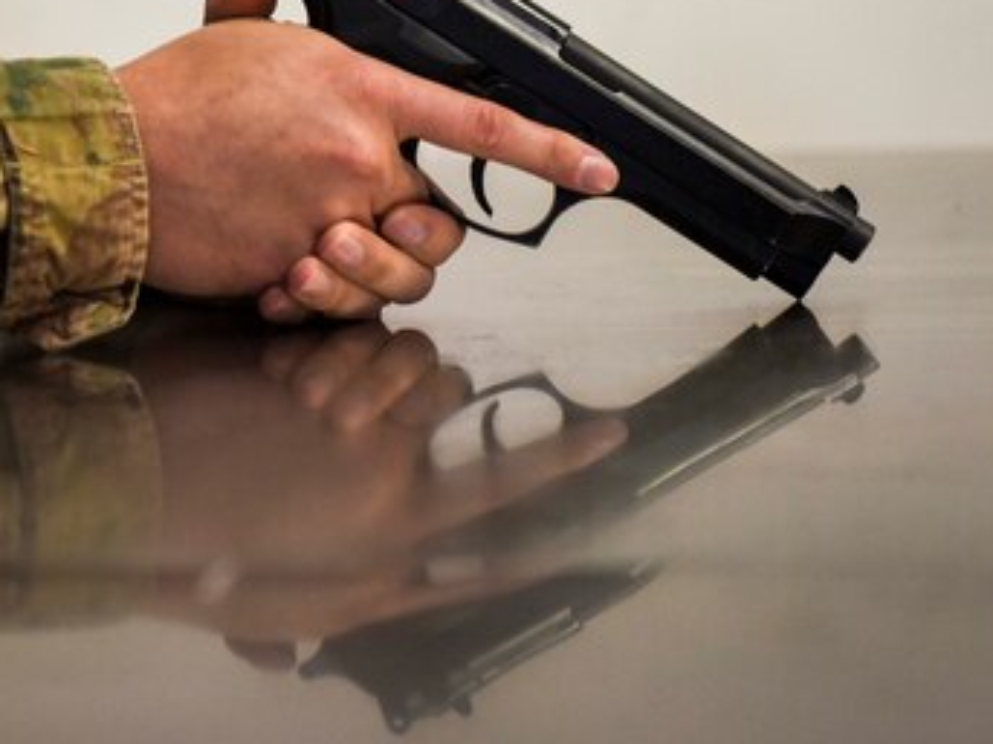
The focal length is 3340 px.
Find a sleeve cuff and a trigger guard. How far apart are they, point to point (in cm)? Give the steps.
Sleeve cuff: at (65, 195), depth: about 105.8 cm
Trigger guard: at (484, 204), depth: about 116.7 cm
Offset in the image plane: about 14.3 cm
Depth offset = 116.7 - 105.8 = 10.9 cm
Straight-line distance = sqrt(offset in the image plane^2 + depth offset^2) = sqrt(14.3^2 + 10.9^2) = 18.0 cm
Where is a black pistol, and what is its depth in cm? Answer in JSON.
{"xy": [574, 96], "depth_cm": 113.4}
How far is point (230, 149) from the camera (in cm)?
108.7
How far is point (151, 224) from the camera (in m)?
1.098
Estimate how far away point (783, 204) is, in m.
1.153
